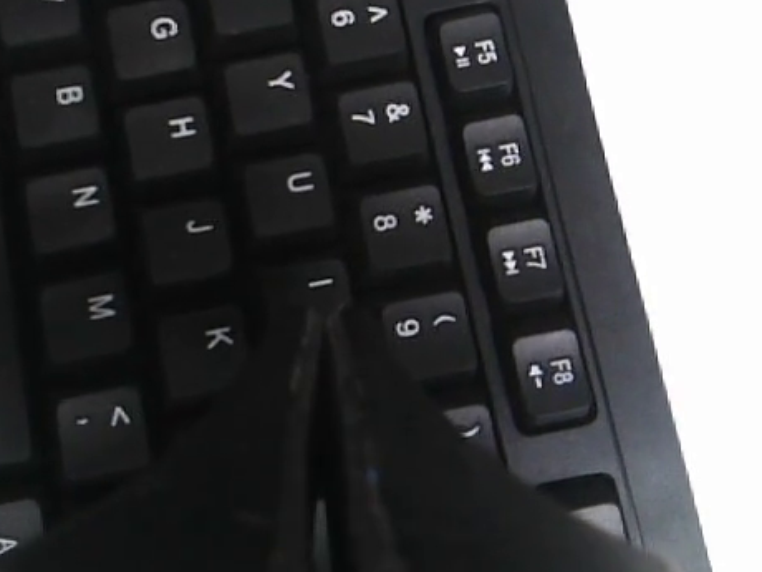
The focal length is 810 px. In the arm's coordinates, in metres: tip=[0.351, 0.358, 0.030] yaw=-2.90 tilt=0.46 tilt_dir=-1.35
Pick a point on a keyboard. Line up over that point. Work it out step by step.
Keyboard: pixel (149, 83)
Going straight down, the gripper lands at: (317, 392)
Gap right in the image ≈ -0.031 m
Gap up in the image ≈ 0.053 m
Image right, in the arm's axes = (cos(yaw), sin(yaw)) = (cos(-2.90), sin(-2.90)) = (-0.971, -0.239)
Image up, in the arm's axes = (-sin(yaw), cos(yaw)) = (0.239, -0.971)
Move = gap right × image right + gap up × image up = -0.031 × (-0.971, -0.239) + 0.053 × (0.239, -0.971) = (0.043, -0.044) m
Target = tip + move = (0.351, 0.358) + (0.043, -0.044) = (0.394, 0.314) m
Length of the move = √(0.043² + (-0.044)²) = 0.062 m
Lined up to begin with (within 0.02 m)? 0.062 ≥ 0.02, so no
